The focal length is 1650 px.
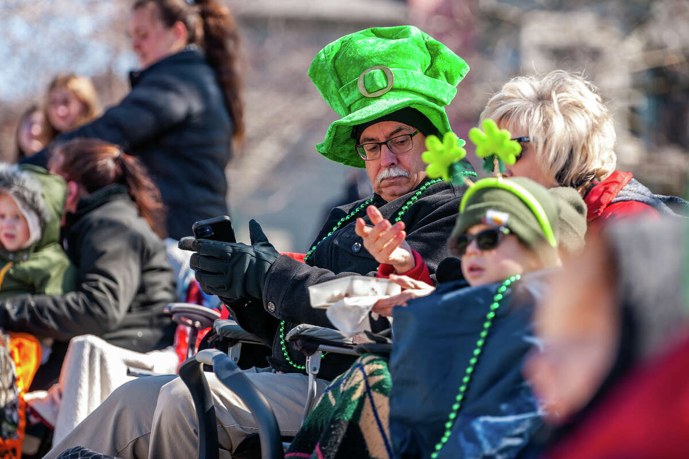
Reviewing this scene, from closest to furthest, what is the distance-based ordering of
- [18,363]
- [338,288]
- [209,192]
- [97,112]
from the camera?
1. [338,288]
2. [18,363]
3. [209,192]
4. [97,112]

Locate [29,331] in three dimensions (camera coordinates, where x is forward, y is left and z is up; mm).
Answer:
(7238, 1377, -447)

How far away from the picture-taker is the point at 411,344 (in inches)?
127

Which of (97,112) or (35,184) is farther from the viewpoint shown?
(97,112)

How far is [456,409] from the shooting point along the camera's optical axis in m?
3.10

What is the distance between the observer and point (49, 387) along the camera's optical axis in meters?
7.13

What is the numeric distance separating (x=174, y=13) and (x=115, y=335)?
235 centimetres

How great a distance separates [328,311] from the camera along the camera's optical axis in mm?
3719

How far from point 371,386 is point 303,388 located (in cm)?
129

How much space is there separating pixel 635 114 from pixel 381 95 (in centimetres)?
3191

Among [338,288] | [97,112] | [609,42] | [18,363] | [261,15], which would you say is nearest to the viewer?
[338,288]

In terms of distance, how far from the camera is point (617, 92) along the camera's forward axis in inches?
1382

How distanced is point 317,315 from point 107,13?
1955 cm

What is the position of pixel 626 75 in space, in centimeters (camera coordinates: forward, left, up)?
(3587, -610, 334)

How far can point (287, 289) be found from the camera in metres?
4.63

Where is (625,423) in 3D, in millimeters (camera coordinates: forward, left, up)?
(2051, -348, -240)

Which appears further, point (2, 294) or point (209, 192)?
point (209, 192)

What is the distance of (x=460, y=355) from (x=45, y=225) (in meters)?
4.84

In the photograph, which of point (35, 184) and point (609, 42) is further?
point (609, 42)

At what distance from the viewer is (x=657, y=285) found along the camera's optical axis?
2043 millimetres

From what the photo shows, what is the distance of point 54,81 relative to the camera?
11242mm

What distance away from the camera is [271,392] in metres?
4.75

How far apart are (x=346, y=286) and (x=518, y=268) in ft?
1.95
